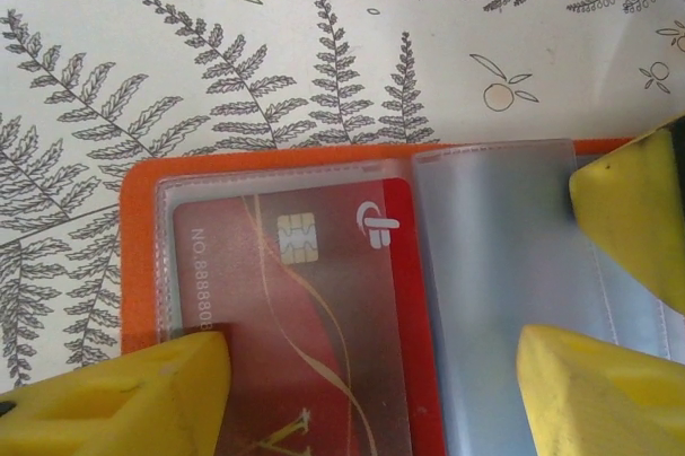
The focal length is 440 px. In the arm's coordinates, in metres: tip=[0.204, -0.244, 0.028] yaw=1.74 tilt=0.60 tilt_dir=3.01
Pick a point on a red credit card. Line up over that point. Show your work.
Red credit card: at (305, 301)
Going straight down, the gripper lands at: (369, 345)
Offset right in the image ≈ -0.014 m
Offset up in the image ≈ 0.009 m
Image right, in the arm's axes = (cos(yaw), sin(yaw)) = (cos(1.74), sin(1.74)) = (-0.168, 0.986)
Image up, in the arm's axes = (-sin(yaw), cos(yaw)) = (-0.986, -0.168)
Move = offset right × image right + offset up × image up = -0.014 × (-0.168, 0.986) + 0.009 × (-0.986, -0.168) = (-0.007, -0.015) m
Target = tip + move = (0.204, -0.244) + (-0.007, -0.015) = (0.197, -0.259) m
Distance to move = √((-0.007)² + (-0.015)²) = 0.017 m
Already lined up (within 0.02 m)? 0.017 < 0.02, so yes
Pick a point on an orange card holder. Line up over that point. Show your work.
Orange card holder: at (141, 256)
Going straight down, the gripper lands at: (369, 345)
Offset right in the image ≈ -0.050 m
Offset up in the image ≈ 0.021 m
Image right, in the arm's axes = (cos(yaw), sin(yaw)) = (cos(1.74), sin(1.74)) = (-0.168, 0.986)
Image up, in the arm's axes = (-sin(yaw), cos(yaw)) = (-0.986, -0.168)
Move = offset right × image right + offset up × image up = -0.050 × (-0.168, 0.986) + 0.021 × (-0.986, -0.168) = (-0.012, -0.053) m
Target = tip + move = (0.204, -0.244) + (-0.012, -0.053) = (0.192, -0.297) m
Distance to move = √((-0.012)² + (-0.053)²) = 0.054 m
Already lined up (within 0.02 m)? 0.054 ≥ 0.02, so no
